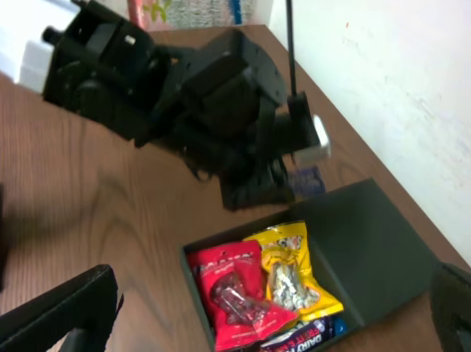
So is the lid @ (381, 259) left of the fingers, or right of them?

Right, as far as I can tell.

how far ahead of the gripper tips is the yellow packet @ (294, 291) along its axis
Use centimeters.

27.1 cm more.

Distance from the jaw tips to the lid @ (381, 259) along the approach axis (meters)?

Around 0.317 m forward.

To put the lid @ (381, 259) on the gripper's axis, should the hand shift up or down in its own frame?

To aim directly at the lid @ (381, 259), the end effector must shift, in its own frame, down.

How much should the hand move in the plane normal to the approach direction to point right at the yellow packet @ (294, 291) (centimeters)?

Shift 3.5 cm to the right and 27.0 cm down.

